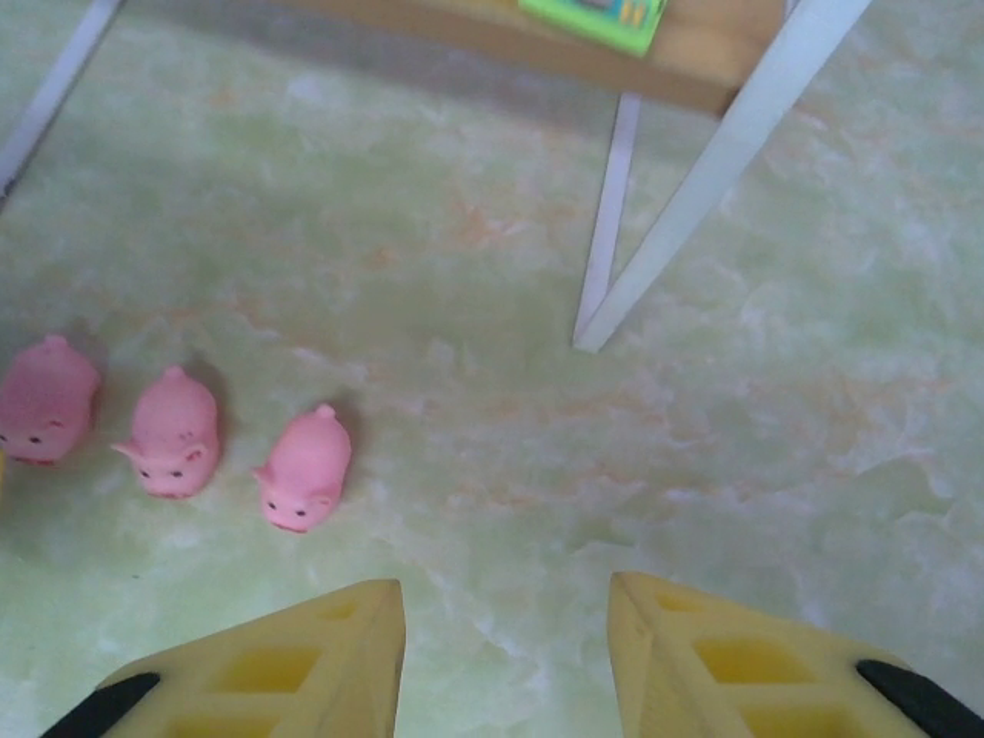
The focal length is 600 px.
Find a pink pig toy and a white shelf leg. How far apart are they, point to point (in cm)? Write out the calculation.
Pink pig toy: pixel (49, 385), depth ≈ 22.5 cm
White shelf leg: pixel (818, 23), depth ≈ 11.1 cm
Offset in the image plane ≈ 24.1 cm
Depth offset = 22.5 - 11.1 = 11.4 cm
Total distance = √(offset in the image plane² + depth offset²) = √(24.1² + 11.4²) = 26.7 cm
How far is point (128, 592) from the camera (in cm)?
22.8
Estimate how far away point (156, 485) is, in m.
0.23
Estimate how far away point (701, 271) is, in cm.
30.8
